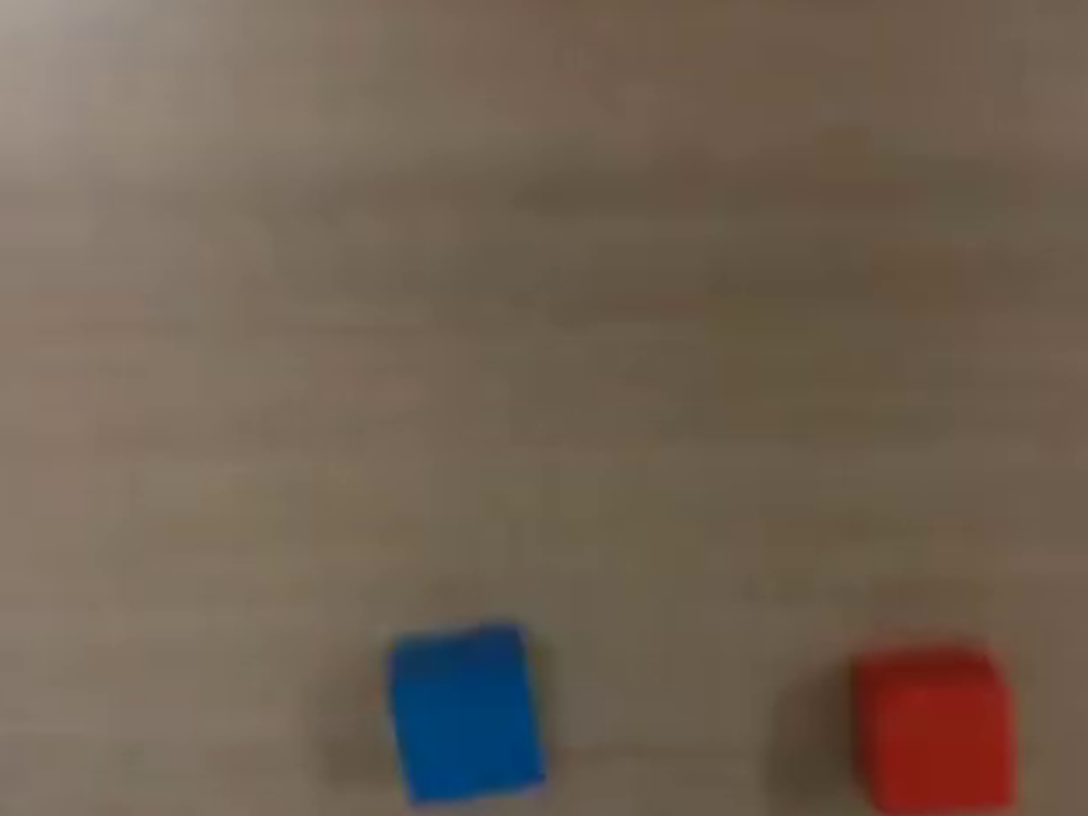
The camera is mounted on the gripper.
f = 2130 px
Query: Based on the photo, is the small red cube at (935, 712) narrow enough to grip with fingers that open to 2 inches?
Result: yep
Query: Right or left? Which way must the small red cube at (935, 712) be moved for it to appear horizontally centred in the photo?
Result: left
